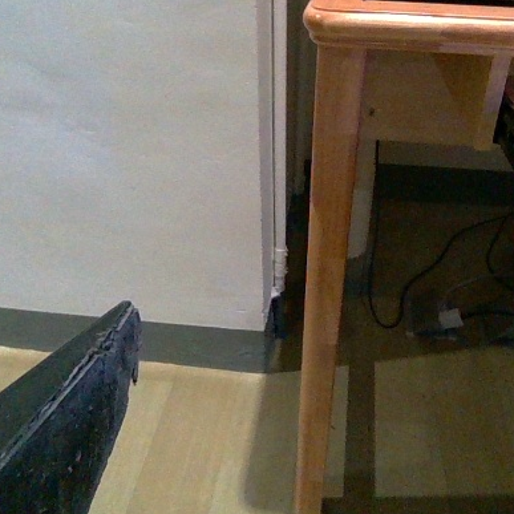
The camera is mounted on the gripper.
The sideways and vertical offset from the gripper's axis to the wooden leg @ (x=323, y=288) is 1.3 centimeters right and 26.1 centimeters down.
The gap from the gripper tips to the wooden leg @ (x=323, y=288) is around 43.4 centimeters.
